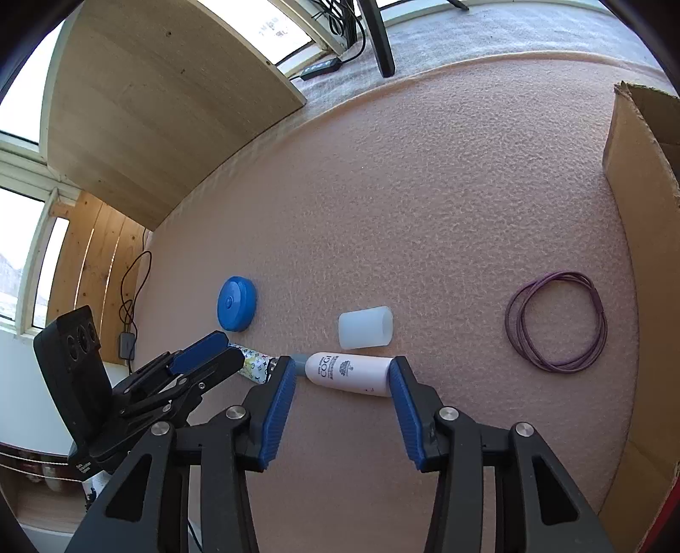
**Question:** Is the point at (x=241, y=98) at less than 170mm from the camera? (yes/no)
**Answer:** No

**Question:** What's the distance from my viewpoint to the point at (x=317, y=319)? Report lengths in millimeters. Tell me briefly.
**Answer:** From where the picture was taken, the point at (x=317, y=319) is about 180mm away.

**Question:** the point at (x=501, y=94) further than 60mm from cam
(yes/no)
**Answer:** Yes

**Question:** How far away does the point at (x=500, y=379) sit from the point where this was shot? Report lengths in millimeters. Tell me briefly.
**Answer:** Along the camera's viewing axis, the point at (x=500, y=379) is 107mm out.

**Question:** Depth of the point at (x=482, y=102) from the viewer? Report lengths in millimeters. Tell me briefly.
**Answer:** From the lens, the point at (x=482, y=102) is about 133mm away.

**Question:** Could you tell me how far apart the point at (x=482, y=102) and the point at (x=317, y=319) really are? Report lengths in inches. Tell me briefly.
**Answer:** Going straight from the point at (x=482, y=102) to the point at (x=317, y=319) covers 7.9in.

